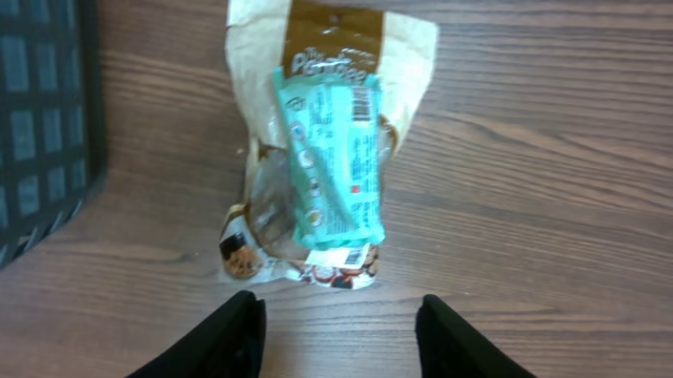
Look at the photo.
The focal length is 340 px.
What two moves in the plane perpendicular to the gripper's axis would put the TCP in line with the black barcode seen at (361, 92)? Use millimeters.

16 millimeters right, then 29 millimeters up

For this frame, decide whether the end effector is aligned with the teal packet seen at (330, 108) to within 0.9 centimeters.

no

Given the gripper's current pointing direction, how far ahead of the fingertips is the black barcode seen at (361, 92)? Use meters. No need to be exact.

about 0.17 meters

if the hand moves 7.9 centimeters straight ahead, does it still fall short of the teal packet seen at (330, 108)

yes

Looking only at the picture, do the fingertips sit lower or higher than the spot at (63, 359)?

higher

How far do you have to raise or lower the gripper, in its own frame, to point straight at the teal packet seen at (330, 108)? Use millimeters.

21 millimeters up

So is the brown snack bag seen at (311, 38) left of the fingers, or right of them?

left

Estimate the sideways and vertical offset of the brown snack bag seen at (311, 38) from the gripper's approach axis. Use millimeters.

17 millimeters left, then 63 millimeters up

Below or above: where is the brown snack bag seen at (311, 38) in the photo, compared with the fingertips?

above

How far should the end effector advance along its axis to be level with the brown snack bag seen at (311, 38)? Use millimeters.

about 188 millimeters

